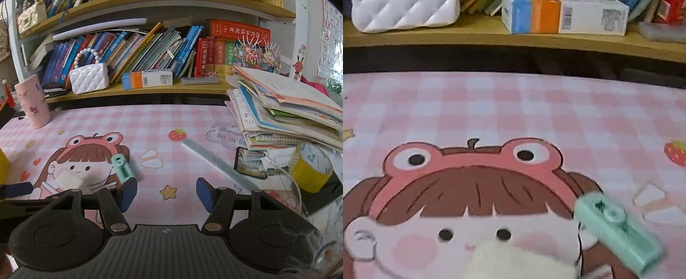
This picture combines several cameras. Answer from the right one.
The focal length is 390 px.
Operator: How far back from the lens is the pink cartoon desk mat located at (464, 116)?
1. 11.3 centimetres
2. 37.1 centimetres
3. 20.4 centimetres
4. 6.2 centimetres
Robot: 2. 37.1 centimetres
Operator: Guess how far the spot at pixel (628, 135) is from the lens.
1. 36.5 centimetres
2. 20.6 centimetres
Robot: 1. 36.5 centimetres
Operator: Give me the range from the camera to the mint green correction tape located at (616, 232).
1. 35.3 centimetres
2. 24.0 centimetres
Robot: 2. 24.0 centimetres
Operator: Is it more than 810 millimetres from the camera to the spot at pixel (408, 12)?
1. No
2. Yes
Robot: 1. No
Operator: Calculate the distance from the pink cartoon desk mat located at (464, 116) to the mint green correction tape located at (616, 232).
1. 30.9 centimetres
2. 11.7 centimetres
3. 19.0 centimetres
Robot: 3. 19.0 centimetres
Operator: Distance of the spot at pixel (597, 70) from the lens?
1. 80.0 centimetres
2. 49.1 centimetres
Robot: 2. 49.1 centimetres
